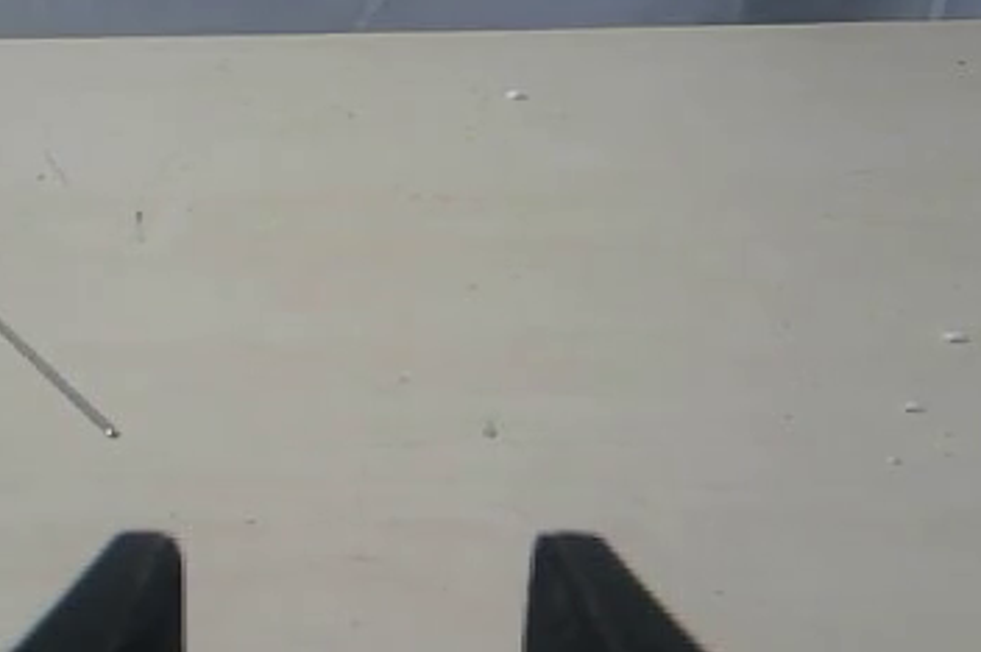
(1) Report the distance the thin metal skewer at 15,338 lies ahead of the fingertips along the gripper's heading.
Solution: 0.325 m
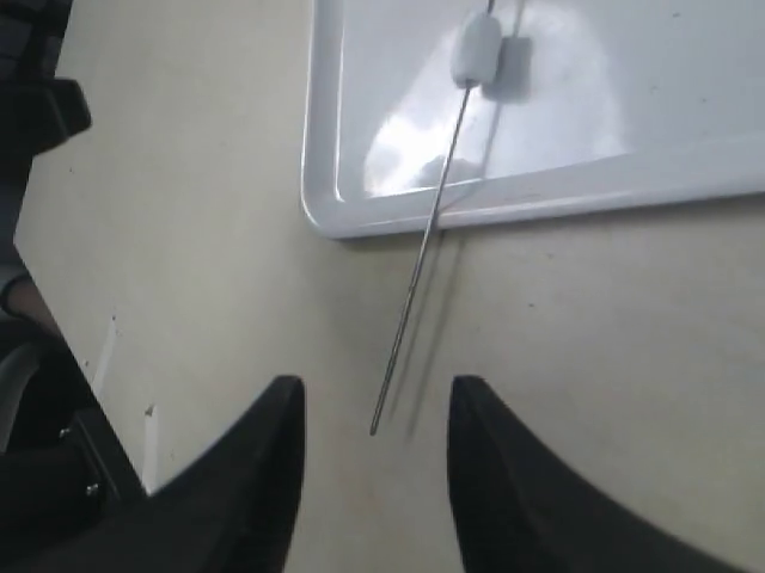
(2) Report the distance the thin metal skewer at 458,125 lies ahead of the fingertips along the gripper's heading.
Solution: 0.150 m
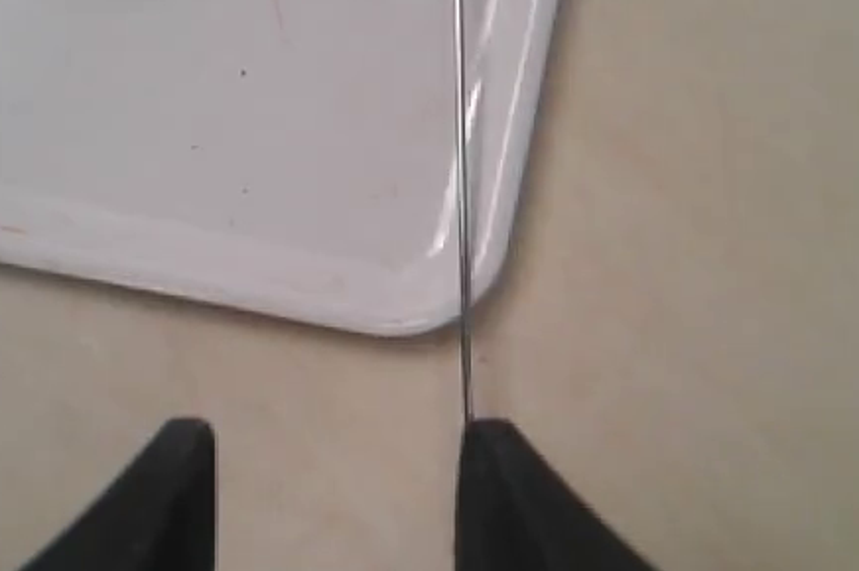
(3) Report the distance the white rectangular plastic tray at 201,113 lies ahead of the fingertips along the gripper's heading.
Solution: 0.145 m
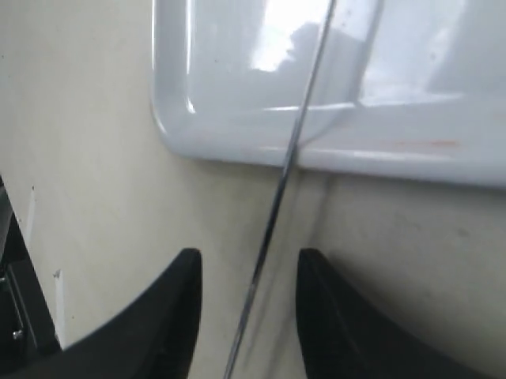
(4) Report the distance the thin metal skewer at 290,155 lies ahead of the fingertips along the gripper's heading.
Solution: 0.018 m
